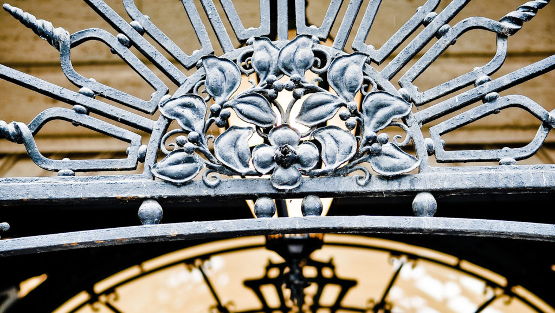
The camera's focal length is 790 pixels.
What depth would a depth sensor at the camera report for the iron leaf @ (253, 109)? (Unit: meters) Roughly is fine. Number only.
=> 1.3
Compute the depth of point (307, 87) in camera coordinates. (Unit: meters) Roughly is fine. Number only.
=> 1.3
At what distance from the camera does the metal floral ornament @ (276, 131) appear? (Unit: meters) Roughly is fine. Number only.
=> 1.3
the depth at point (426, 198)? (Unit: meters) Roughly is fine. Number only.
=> 1.3
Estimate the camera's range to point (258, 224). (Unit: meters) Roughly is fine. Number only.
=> 1.3
